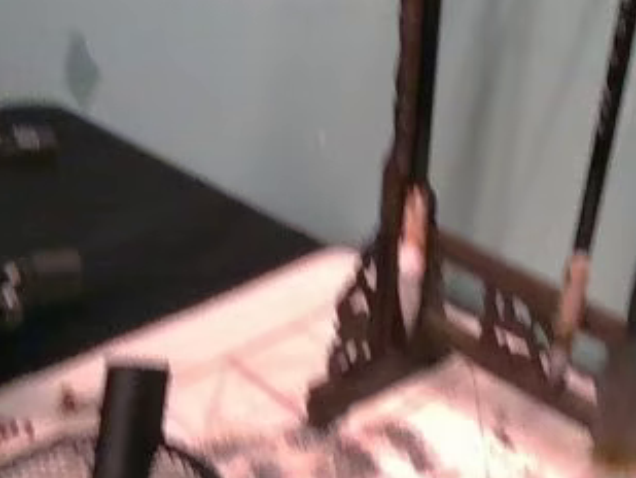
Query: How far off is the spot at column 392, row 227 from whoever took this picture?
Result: About 0.395 metres.
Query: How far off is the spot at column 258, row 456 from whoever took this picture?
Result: About 0.400 metres.
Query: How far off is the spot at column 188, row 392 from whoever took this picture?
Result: About 0.445 metres.
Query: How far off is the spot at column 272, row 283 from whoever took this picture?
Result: About 0.539 metres.
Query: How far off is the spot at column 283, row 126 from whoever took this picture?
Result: About 0.605 metres.
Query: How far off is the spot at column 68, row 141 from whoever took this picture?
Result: About 0.721 metres.
